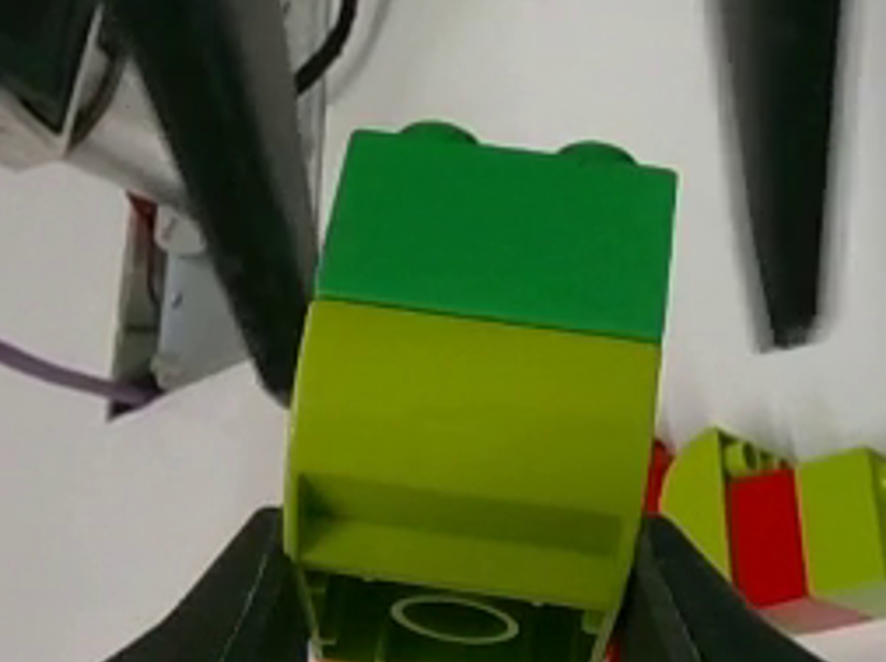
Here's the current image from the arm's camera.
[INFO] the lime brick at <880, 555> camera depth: 11.8 in.
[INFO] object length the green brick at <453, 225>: 1.2 in.
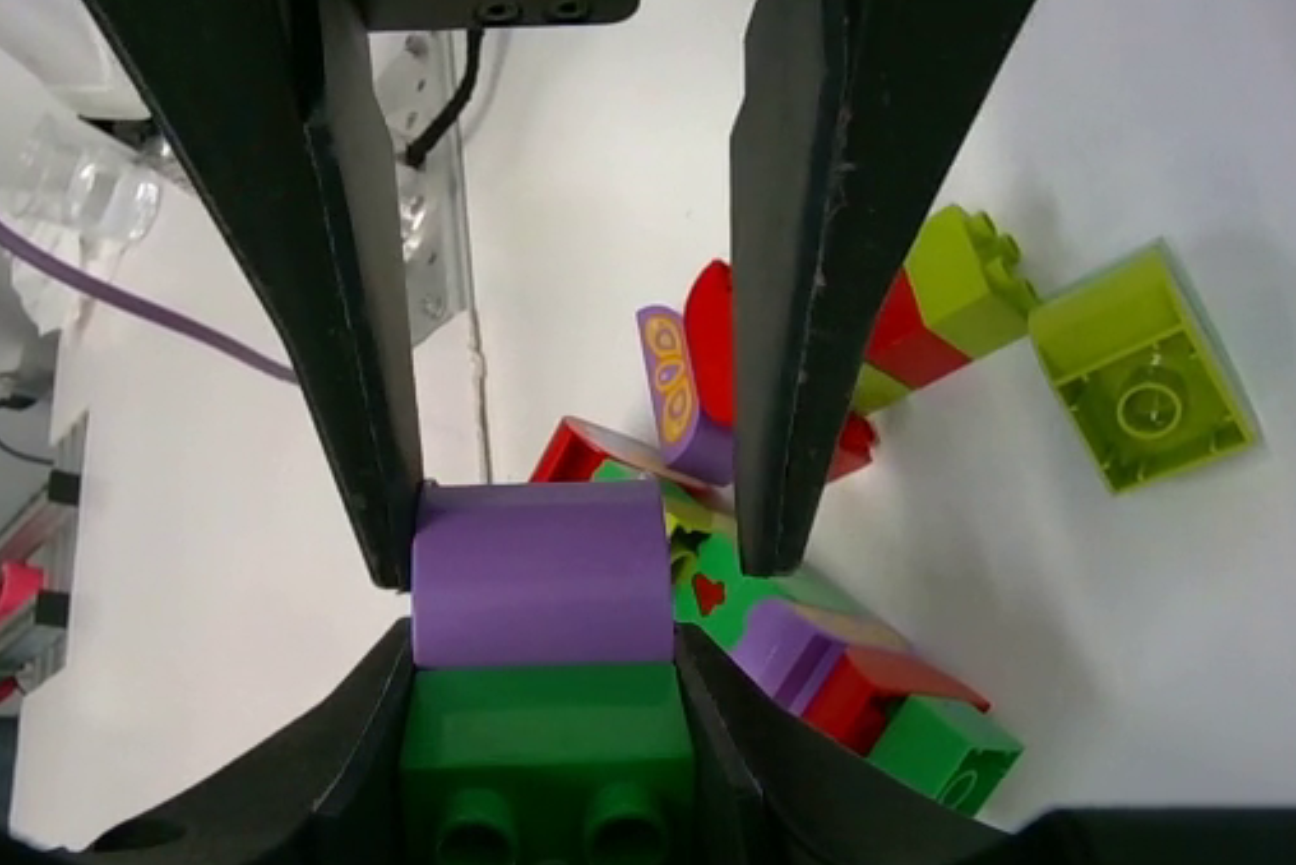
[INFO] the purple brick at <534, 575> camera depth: 4.9 in.
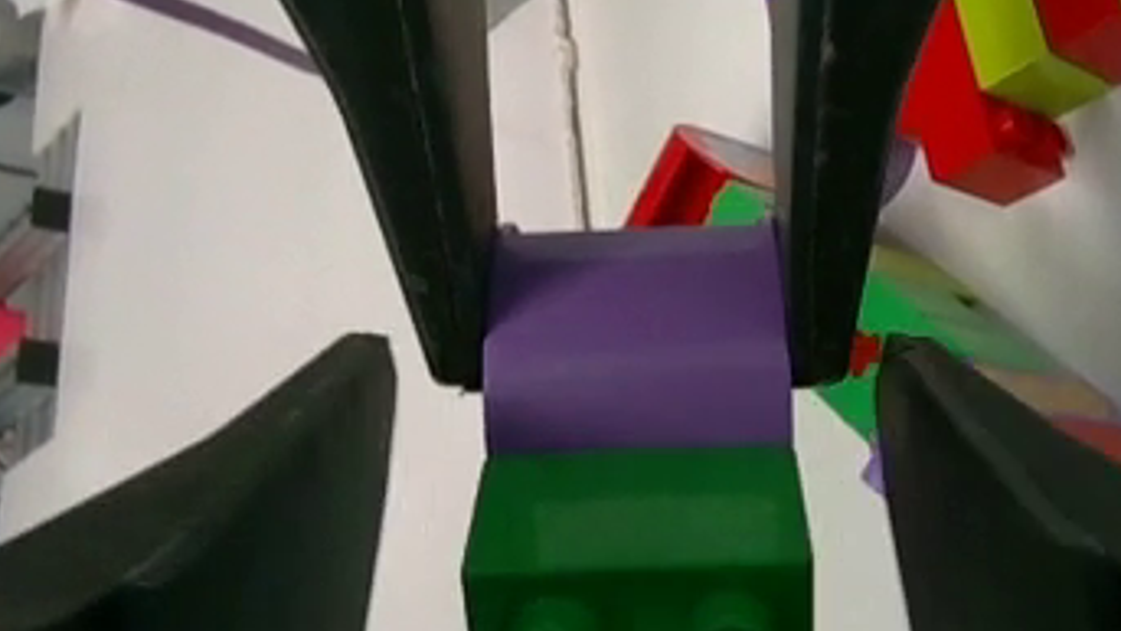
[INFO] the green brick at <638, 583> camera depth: 4.5 in.
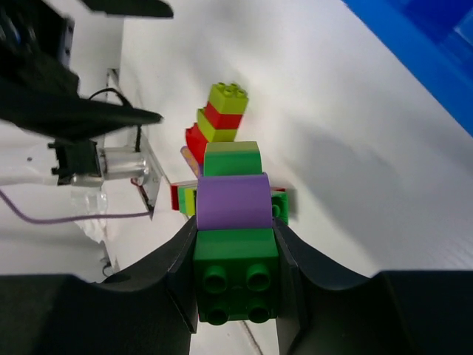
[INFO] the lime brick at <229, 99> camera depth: 11.9 in.
